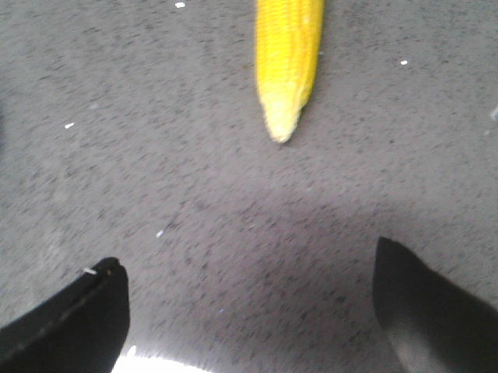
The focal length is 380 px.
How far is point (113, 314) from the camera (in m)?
0.105
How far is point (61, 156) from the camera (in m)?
0.279
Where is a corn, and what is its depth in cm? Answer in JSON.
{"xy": [288, 23], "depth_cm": 27.5}
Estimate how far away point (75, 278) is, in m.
0.251
